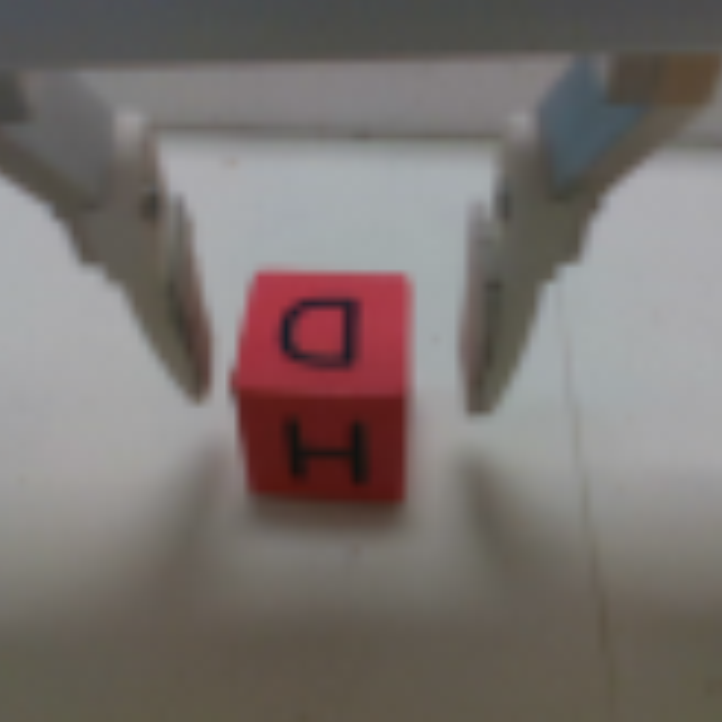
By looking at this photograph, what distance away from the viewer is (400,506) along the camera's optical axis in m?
0.191

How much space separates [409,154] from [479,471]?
11.6cm

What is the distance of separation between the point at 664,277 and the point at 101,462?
146 millimetres

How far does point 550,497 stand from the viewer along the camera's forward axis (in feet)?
0.629

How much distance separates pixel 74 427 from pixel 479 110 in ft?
0.491

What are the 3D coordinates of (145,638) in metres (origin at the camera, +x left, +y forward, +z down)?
(0.040, 0.172, 0.051)

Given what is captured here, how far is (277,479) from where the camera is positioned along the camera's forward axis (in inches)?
7.32

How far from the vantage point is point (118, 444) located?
202mm

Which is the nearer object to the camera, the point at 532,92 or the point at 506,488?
the point at 506,488

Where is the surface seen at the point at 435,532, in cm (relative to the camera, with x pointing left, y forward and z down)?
(-1.5, 18.7, 3.5)

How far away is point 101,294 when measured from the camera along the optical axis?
234 millimetres

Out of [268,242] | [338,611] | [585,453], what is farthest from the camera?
[268,242]

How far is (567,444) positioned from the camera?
0.660 feet

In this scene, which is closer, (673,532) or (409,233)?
(673,532)

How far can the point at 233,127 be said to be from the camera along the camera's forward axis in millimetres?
284

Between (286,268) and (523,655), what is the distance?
117mm

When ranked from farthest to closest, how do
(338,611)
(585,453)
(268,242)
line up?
(268,242), (585,453), (338,611)

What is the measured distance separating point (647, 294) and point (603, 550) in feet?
0.255

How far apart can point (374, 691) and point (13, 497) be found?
0.280ft

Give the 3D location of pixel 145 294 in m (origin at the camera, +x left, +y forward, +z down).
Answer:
(0.038, 0.163, -0.012)

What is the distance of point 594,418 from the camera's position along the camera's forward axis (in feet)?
0.676

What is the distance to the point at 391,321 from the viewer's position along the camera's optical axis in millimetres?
176

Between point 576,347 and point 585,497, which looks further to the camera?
point 576,347
